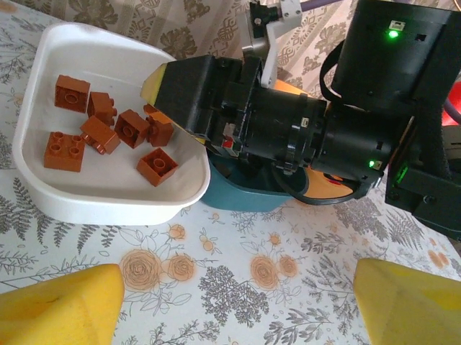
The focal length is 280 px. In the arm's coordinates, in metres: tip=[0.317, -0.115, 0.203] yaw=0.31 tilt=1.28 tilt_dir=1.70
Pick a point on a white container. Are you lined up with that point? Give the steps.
White container: pixel (107, 209)
Going straight down, the gripper lands: below the picture
Offset right in the picture ≈ -0.044 m
Offset up in the picture ≈ 0.096 m
Picture right, in the arm's axes = (cos(yaw), sin(yaw)) = (cos(0.31), sin(0.31)) = (0.952, 0.305)
Picture up, in the arm's axes = (-sin(yaw), cos(yaw)) = (-0.305, 0.952)
Move = offset right × picture right + offset up × picture up = -0.044 × (0.952, 0.305) + 0.096 × (-0.305, 0.952) = (-0.071, 0.078) m
Goal = tip + move = (0.317, -0.115) + (-0.071, 0.078) = (0.246, -0.037) m
Distance to move = √((-0.071)² + 0.078²) = 0.105 m
Lined up (within 0.02 m)? 0.105 ≥ 0.02, so no
